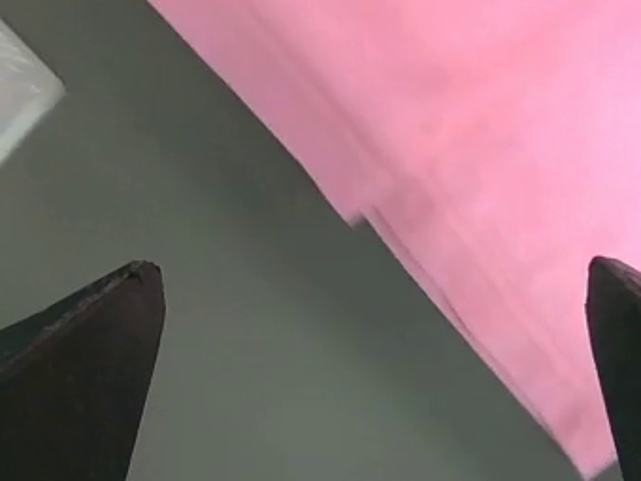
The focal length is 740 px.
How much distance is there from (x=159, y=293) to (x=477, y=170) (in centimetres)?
13.3

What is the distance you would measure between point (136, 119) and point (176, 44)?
34mm

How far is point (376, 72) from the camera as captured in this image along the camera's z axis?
0.798 ft

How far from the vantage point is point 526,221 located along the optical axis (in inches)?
9.95

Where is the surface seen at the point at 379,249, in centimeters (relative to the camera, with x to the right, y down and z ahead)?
(2.2, 0.3, 27.2)

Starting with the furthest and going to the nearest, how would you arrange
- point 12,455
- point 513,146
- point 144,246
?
point 144,246 → point 513,146 → point 12,455

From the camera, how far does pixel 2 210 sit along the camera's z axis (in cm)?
30.6

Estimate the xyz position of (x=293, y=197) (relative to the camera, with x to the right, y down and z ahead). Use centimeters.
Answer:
(-1.0, -1.6, 27.2)

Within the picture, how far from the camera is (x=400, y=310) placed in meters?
0.281

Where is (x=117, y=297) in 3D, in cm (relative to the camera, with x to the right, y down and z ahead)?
(-3.4, 0.9, 12.8)

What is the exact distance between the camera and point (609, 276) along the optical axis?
13.2cm

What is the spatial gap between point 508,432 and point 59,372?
0.737 ft

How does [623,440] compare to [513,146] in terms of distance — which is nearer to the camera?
[623,440]

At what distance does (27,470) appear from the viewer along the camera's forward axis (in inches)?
3.85

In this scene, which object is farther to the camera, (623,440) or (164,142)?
(164,142)

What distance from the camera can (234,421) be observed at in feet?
1.060

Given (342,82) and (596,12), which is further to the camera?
(342,82)

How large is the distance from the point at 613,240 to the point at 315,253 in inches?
4.22

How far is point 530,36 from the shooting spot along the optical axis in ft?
0.743

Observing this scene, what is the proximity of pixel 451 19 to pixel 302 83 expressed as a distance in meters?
0.055

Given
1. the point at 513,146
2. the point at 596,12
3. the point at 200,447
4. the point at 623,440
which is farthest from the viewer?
the point at 200,447

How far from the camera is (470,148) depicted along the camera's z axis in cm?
24.6

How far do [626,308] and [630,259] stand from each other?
0.139 m
